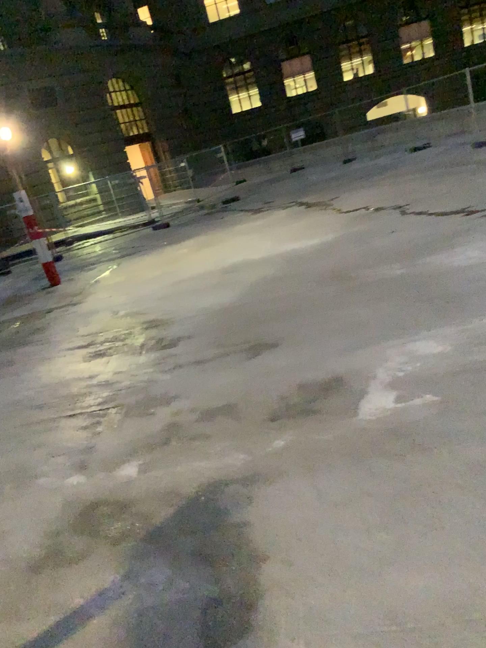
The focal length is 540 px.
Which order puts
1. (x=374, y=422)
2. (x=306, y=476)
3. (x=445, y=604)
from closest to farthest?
(x=445, y=604) → (x=306, y=476) → (x=374, y=422)

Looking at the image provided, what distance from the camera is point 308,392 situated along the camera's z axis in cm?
347

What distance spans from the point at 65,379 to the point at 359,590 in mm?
3674

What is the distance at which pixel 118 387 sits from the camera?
443cm

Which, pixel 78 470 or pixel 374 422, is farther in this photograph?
pixel 78 470

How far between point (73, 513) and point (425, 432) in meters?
1.85

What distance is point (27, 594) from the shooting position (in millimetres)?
2312

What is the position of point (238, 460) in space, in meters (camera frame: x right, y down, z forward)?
(-0.02, 0.77, 2.90)

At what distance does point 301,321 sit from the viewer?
4.83 meters

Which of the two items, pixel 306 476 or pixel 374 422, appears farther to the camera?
pixel 374 422

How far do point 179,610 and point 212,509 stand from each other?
1.91 ft

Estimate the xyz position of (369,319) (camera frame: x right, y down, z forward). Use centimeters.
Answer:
(105, 2, 445)

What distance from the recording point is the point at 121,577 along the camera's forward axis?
2.26 meters

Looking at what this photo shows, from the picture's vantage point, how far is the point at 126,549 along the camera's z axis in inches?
95.4

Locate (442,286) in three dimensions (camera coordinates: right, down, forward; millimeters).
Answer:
(1762, -271, 4723)

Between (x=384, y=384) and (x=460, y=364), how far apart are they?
0.47 meters

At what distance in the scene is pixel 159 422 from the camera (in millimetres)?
3602

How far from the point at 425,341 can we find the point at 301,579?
2.18 metres

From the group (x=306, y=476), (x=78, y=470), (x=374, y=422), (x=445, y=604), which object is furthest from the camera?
(x=78, y=470)

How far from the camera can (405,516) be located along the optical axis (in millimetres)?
2168

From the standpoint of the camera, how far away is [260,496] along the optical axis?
100 inches

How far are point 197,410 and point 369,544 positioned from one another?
5.82 ft

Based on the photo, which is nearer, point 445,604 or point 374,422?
point 445,604
